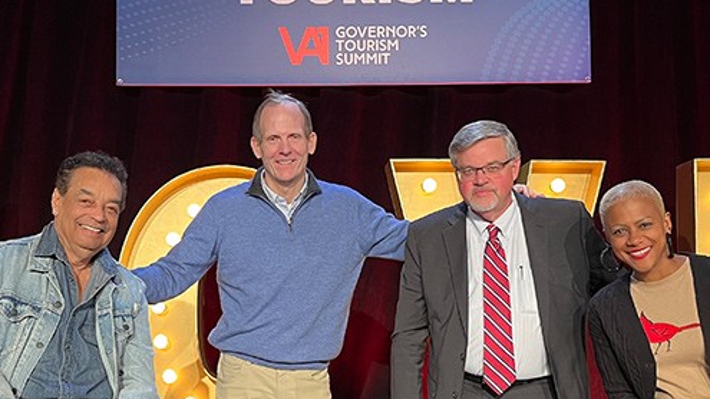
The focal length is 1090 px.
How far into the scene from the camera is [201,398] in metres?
4.22

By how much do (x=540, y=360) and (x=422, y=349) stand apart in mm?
348

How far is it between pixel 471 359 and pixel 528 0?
230 cm

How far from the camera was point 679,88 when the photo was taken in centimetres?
501

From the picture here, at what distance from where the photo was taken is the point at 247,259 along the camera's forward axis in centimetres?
350

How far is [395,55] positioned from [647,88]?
116 cm

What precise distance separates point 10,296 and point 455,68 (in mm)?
2471

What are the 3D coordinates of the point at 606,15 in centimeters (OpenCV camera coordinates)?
(115, -84, 501)

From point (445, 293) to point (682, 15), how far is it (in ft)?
8.33

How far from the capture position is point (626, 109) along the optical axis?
5001 mm

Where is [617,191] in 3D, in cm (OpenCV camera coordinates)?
(76, -2, 316)

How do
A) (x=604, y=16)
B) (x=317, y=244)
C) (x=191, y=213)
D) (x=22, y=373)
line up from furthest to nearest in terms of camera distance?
(x=604, y=16), (x=191, y=213), (x=317, y=244), (x=22, y=373)

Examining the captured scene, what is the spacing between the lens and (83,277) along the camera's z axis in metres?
3.15

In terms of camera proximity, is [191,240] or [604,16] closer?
[191,240]

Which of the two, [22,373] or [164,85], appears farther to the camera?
[164,85]

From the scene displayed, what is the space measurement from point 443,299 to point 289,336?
0.60 m

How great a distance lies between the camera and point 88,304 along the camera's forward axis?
121 inches

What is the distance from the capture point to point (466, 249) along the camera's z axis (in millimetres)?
3123

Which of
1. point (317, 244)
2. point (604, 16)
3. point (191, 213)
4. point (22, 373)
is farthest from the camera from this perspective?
point (604, 16)

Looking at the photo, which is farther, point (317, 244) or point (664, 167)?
point (664, 167)

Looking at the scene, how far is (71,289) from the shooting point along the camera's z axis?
121 inches

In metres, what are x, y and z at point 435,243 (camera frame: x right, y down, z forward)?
(0.23, 0.13, 3.15)

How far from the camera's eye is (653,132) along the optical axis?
16.3 feet
